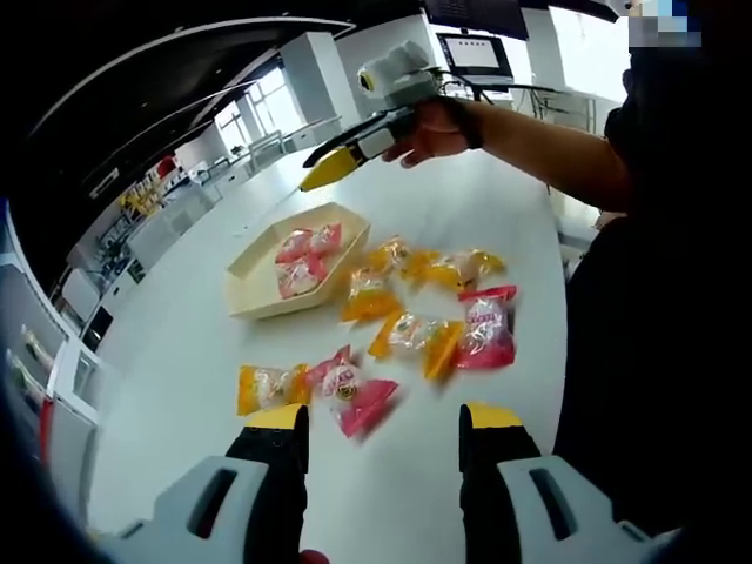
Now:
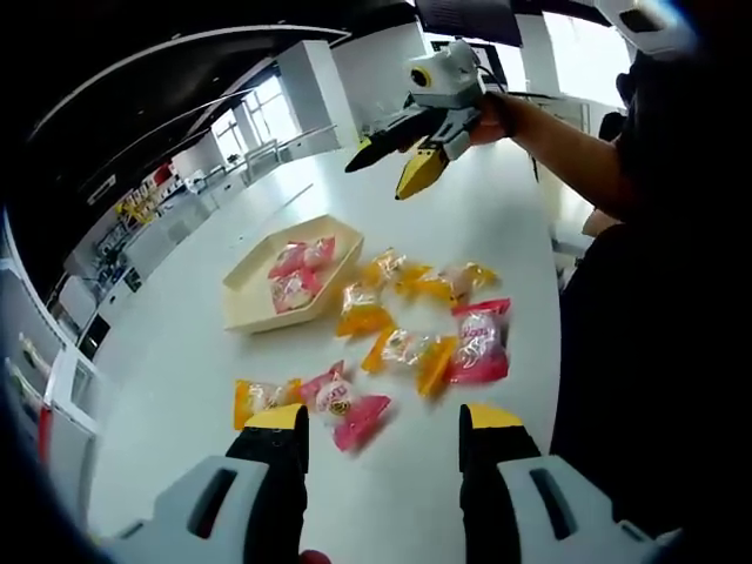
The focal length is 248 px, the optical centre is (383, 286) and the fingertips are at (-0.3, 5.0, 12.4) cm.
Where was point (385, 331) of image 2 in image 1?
[392, 316]
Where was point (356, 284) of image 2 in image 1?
[363, 270]
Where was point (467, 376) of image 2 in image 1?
[474, 362]
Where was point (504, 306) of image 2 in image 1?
[511, 292]
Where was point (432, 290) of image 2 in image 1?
[439, 276]
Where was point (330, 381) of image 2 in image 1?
[336, 366]
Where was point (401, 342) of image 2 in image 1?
[408, 327]
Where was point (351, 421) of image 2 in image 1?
[358, 406]
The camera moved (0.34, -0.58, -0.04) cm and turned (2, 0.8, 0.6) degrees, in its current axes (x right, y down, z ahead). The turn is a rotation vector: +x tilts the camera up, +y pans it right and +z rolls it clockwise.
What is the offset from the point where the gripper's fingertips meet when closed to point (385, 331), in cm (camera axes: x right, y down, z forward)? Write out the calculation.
Match in image 1: (392, 316)
Lens distortion: small
Corrected for the turn = (392, 316) rotated by (-2, -0.8, -0.6) degrees = (389, 325)
Disparity in y = 325 - 331 = -6 px, too small to triangulate
Depth by eye ≈ 20.7 cm
Right of the camera = (x - centre x) * depth / focal length = (385 - 383) * 20.7 / 248 = 0.2 cm
Down from the camera = (y - centre y) * depth / focal length = (331 - 286) * 20.7 / 248 = 3.8 cm
Offset = (right, down, depth) - fingertips = (0.2, 3.8, 20.7) - (-0.3, 5.0, 12.4) = (0.5, -1.2, 8.3) cm
Between the fingers? no
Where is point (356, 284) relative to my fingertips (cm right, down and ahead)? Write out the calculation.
Match in image 1: (363, 270)
Lens distortion: small
Corrected for the turn = (363, 270) rotated by (-2, -0.8, -0.6) degrees = (359, 279)
Disparity in y = 279 - 284 = -5 px, too small to triangulate
Depth by eye ≈ 23.4 cm
Right of the camera = (x - centre x) * depth / focal length = (356 - 383) * 23.4 / 248 = -2.5 cm
Down from the camera = (y - centre y) * depth / focal length = (284 - 286) * 23.4 / 248 = -0.2 cm
Offset = (right, down, depth) - fingertips = (-2.5, -0.2, 23.4) - (-0.3, 5.0, 12.4) = (-2.2, -5.2, 11.0) cm
Between the fingers? no
